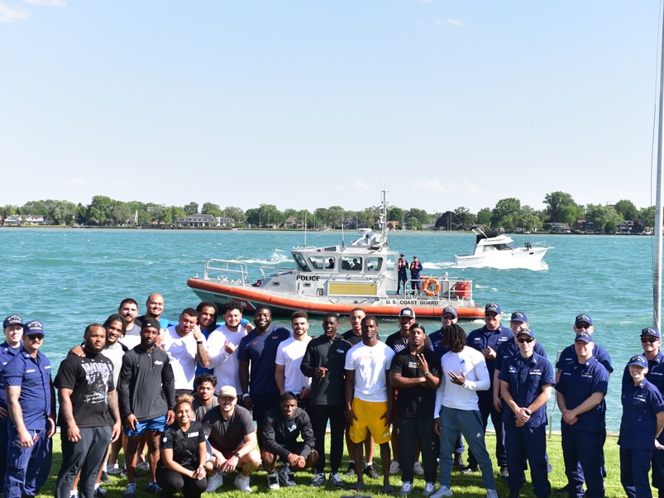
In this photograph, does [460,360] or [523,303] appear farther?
[523,303]

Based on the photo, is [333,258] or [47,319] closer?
[333,258]

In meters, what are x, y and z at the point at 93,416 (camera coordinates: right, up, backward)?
(-1.97, -1.38, -5.83)

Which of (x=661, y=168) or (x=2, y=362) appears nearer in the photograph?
(x=2, y=362)

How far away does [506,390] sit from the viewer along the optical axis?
6.38 meters

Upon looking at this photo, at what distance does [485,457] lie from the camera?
6390mm

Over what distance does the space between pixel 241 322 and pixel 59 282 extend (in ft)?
135

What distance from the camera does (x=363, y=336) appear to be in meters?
6.60

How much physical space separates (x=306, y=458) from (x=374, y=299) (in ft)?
53.8

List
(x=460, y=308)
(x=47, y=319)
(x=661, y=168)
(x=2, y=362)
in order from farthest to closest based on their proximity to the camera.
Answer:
(x=47, y=319), (x=460, y=308), (x=661, y=168), (x=2, y=362)

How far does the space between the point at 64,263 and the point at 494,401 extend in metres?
62.9

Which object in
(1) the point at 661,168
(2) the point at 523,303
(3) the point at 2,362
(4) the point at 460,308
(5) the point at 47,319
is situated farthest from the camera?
(2) the point at 523,303

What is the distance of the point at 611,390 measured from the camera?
47.7 ft

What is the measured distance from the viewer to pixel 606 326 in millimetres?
26801

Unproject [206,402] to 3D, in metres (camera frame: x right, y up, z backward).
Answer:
(-1.16, -1.42, -6.51)

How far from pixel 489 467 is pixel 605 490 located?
4.15 ft

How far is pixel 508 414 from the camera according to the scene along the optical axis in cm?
643

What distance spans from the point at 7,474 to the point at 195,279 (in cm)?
1950

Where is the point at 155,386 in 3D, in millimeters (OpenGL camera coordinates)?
(-1580, -1237, -6341)

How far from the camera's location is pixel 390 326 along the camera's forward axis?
23.8 m

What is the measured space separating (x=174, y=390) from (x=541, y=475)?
344cm

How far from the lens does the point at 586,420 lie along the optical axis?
6.15 meters

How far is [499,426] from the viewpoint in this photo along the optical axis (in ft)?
24.4
